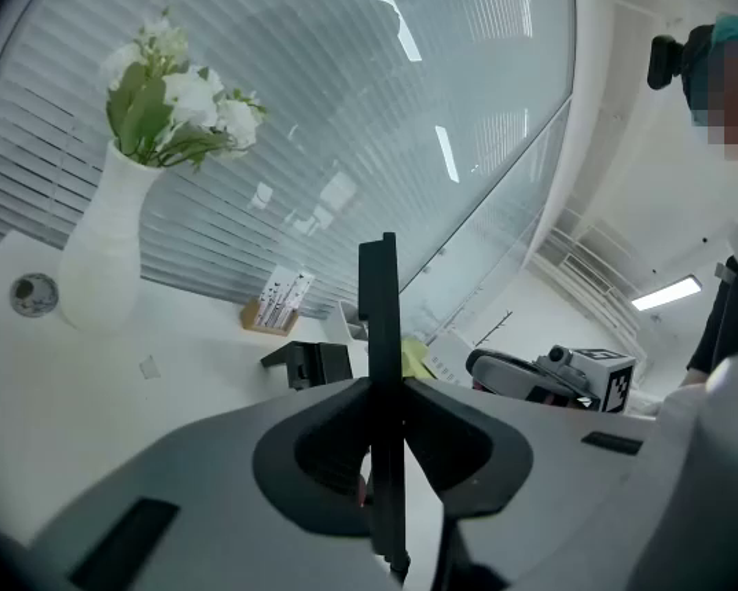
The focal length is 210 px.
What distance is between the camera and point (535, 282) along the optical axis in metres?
2.979

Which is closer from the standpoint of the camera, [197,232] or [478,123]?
[197,232]

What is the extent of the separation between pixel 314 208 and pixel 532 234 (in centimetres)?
243.4

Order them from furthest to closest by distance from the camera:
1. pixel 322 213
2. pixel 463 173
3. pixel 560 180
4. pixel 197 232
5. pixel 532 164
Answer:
pixel 560 180
pixel 532 164
pixel 463 173
pixel 322 213
pixel 197 232

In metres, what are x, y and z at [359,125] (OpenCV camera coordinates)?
(-0.022, -0.305, 0.306)

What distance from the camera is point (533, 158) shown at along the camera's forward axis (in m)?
0.733

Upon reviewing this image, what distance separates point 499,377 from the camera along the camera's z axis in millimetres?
156

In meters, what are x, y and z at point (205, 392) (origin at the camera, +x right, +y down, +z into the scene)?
(-0.214, 0.129, 0.225)

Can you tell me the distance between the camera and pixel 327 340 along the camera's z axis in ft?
1.836

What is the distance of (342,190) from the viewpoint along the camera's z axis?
392 mm

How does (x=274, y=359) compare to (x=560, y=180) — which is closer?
(x=274, y=359)

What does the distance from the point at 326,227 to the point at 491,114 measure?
1.927 feet

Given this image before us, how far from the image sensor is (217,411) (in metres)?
0.220

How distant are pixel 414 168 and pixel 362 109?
203mm

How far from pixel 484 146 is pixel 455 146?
0.157 metres

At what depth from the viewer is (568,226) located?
2.220 m

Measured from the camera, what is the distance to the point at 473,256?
1.076 meters

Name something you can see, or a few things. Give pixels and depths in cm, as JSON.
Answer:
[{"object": "handset", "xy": [379, 315], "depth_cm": 10.6}]
